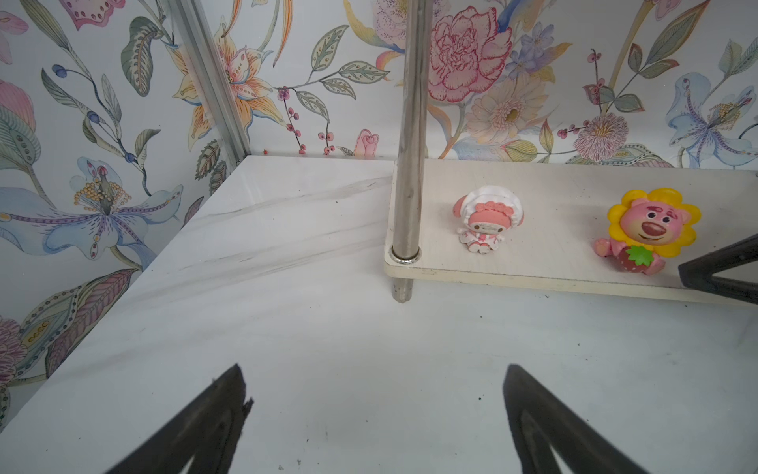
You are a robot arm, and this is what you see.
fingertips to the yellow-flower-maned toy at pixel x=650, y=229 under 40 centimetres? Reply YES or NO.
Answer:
YES
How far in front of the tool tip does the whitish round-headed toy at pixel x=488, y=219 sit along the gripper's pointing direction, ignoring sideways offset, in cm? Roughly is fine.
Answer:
14 centimetres along the approach axis.
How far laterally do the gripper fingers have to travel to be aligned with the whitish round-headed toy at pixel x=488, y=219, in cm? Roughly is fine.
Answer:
10 centimetres to the right or so.
